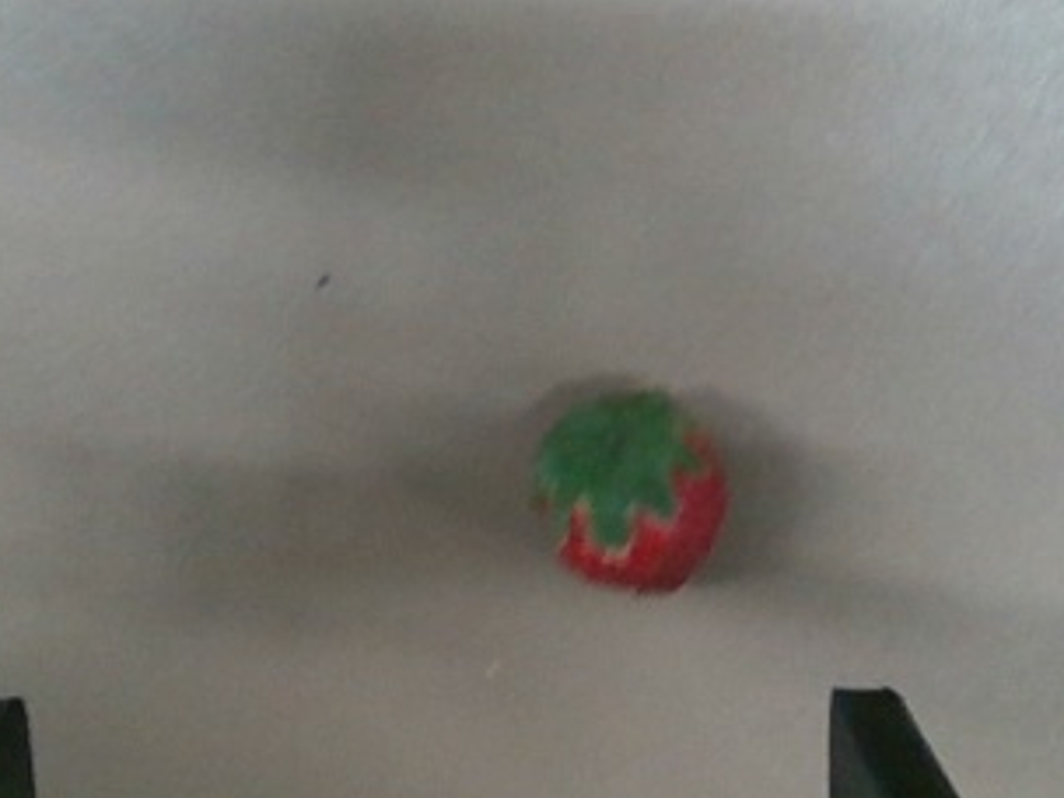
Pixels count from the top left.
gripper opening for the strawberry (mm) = 30
